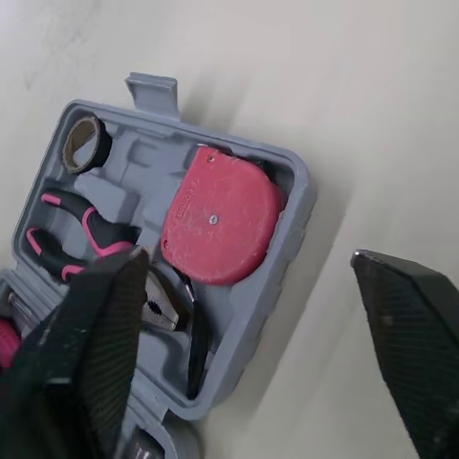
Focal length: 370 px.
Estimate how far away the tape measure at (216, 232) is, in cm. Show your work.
True span ≈ 5.7 cm
Endpoints: (198, 281), (245, 159)
Span in the image = √((245 - 198)² + (281 - 159)²) = 131 px
Depth = focal length × true span / span in the image = 370 × 5.7 / 131 = 16.1 cm
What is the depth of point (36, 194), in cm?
26.6
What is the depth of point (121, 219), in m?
0.21
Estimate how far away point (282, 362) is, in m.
0.15
